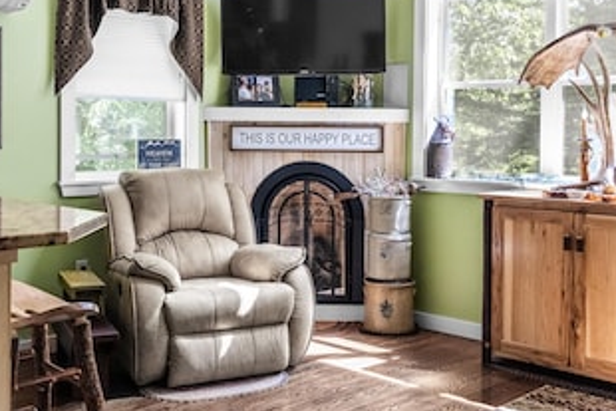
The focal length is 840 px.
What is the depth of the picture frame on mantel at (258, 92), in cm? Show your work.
Edge pixels: (228, 90), (281, 90)
True span: about 35.2 cm
Span in the image = 281 - 228 = 53 px
Depth = focal length * true span / span in the image = 840 * 35.2 / 53 = 557.9 cm
